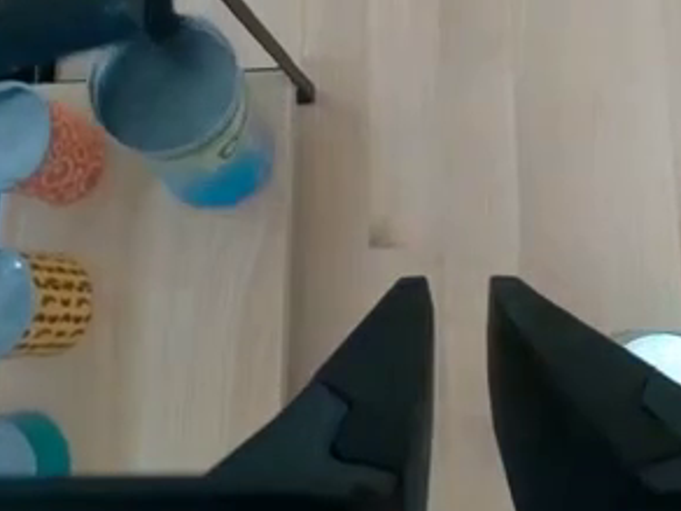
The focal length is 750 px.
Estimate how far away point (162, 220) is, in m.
0.463
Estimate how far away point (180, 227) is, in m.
0.460
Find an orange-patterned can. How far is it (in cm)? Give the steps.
Pixel: (15, 295)
Edge pixels: (12, 250), (12, 355)
Size in pixels = 355 - 250 = 105 px
Actual size ≈ 5.8 cm
Distance = focal length × actual size / size in pixels = 750 × 5.8 / 105 = 41.4 cm
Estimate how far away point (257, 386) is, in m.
0.431
